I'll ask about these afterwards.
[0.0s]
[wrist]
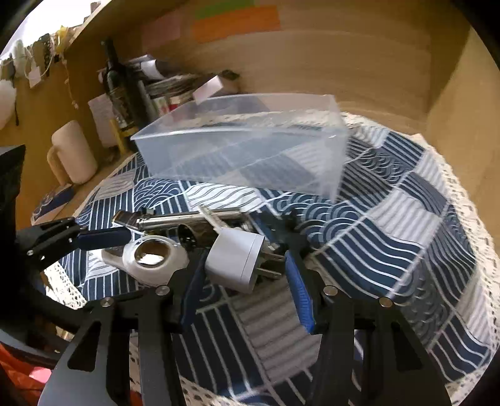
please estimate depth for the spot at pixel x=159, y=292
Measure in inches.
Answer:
2.8
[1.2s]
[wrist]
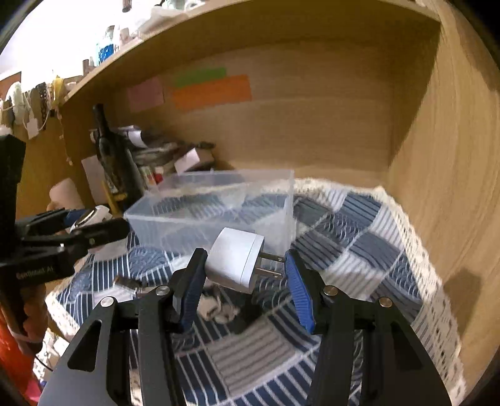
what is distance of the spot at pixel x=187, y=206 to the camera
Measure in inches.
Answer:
16.3
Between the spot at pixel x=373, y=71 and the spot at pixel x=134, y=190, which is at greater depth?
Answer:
spot at pixel x=134, y=190
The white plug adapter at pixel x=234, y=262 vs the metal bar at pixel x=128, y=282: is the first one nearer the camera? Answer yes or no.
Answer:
yes
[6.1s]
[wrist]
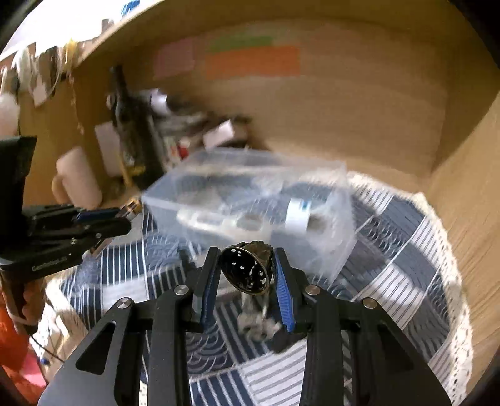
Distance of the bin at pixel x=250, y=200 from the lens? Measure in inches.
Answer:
12.9
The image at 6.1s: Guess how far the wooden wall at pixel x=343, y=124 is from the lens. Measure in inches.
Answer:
12.4
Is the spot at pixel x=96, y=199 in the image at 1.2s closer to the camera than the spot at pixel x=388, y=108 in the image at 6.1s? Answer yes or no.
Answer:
no
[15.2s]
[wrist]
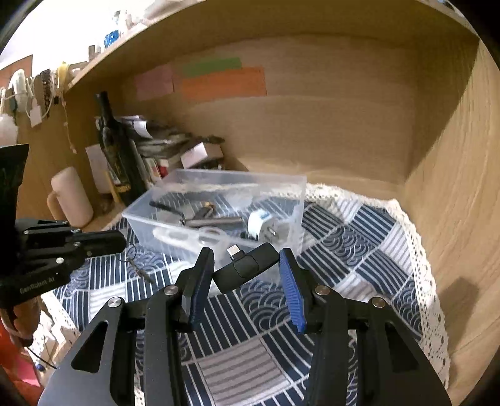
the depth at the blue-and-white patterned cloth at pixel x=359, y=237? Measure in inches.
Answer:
10.5
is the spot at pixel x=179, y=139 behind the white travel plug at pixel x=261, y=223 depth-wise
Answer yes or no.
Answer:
yes
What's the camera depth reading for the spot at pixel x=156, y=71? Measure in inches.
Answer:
14.9
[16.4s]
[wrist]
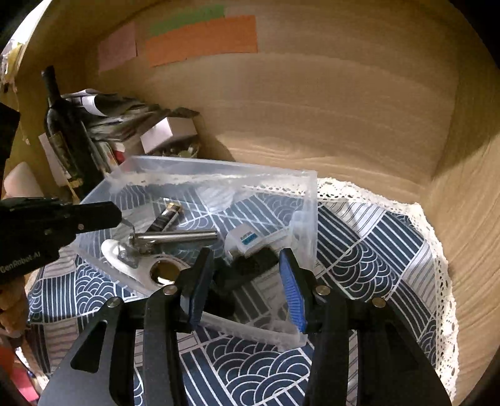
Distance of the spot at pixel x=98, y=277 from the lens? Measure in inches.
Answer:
6.9
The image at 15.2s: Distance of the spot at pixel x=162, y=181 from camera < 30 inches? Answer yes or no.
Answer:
yes
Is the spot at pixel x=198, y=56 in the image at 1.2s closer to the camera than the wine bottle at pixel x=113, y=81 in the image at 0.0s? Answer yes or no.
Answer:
no
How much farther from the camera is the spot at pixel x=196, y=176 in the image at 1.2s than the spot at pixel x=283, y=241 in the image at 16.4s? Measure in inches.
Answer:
6.5
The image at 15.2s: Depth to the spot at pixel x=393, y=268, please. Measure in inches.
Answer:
8.1
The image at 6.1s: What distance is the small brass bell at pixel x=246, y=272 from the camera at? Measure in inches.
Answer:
4.5
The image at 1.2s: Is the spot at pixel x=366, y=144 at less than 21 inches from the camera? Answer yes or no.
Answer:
yes
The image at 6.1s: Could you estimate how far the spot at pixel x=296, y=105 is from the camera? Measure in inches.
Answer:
13.1
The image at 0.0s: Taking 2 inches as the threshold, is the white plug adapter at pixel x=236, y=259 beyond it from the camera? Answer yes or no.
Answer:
yes
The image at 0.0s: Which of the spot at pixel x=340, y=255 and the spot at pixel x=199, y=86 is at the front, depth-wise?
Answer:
spot at pixel x=340, y=255
